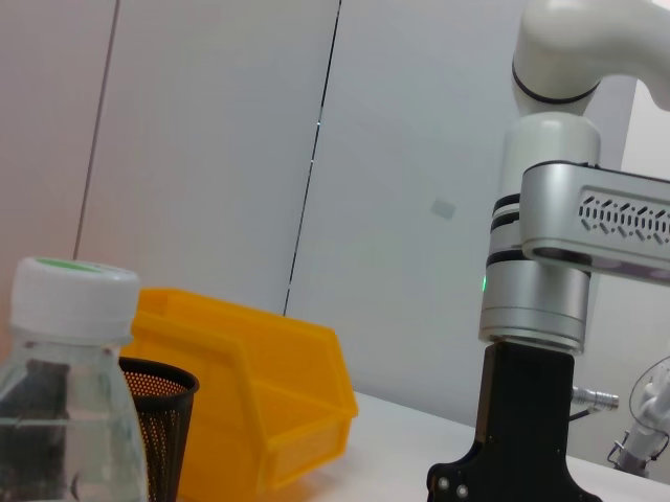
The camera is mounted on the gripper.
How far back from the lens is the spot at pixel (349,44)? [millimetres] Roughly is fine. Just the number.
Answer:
878
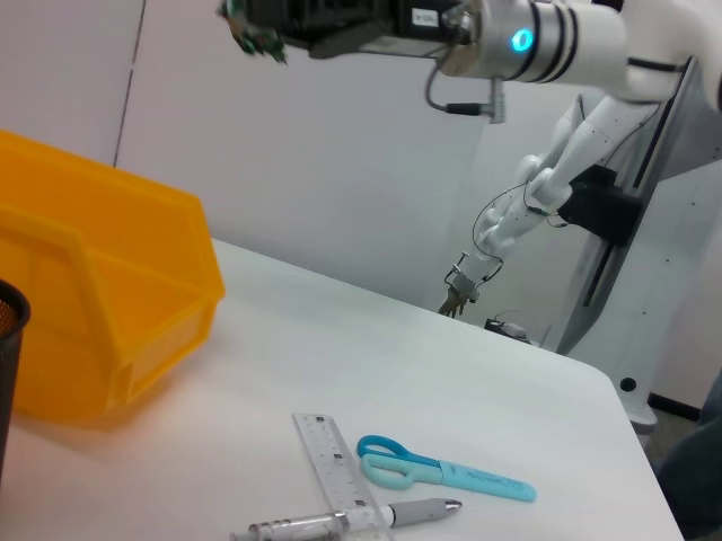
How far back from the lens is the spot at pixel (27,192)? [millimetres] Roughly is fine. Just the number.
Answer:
464
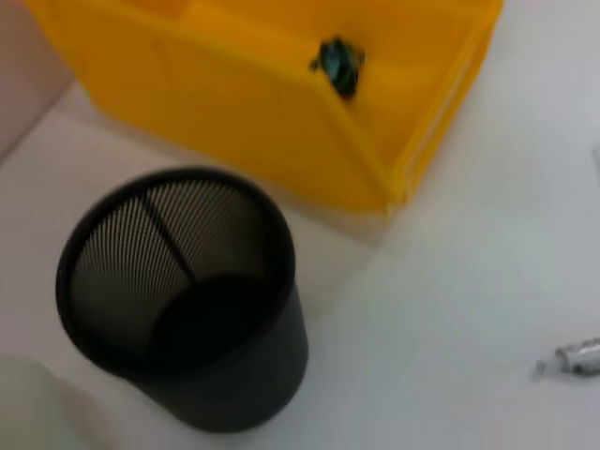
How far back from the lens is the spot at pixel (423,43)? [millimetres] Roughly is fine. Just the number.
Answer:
331
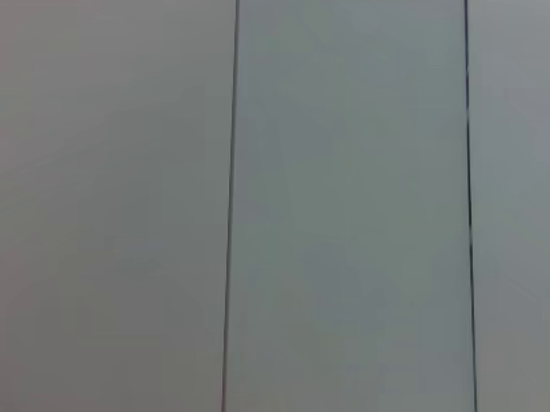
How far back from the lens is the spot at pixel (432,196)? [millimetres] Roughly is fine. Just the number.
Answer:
847
